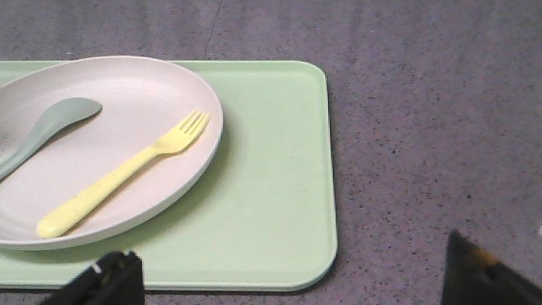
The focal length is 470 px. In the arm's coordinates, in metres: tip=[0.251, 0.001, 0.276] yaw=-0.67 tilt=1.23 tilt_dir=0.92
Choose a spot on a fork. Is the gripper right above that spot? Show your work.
Fork: pixel (121, 178)
Where the gripper would land: below the picture
Error right in the picture: about -0.139 m
Error up in the picture: about 0.203 m
Picture right, in the arm's axes = (cos(yaw), sin(yaw)) = (cos(-0.67), sin(-0.67)) = (0.784, -0.621)
Picture up, in the arm's axes = (-sin(yaw), cos(yaw)) = (0.621, 0.784)
Move = error right * picture right + error up * picture up = -0.139 * (0.784, -0.621) + 0.203 * (0.621, 0.784) = (0.017, 0.245) m
New position = tip + move = (0.251, 0.001) + (0.017, 0.245) = (0.268, 0.246) m
Distance to move = sqrt(0.017^2 + 0.245^2) = 0.246 m
Lined up (within 0.02 m)? 0.246 >= 0.02, so no
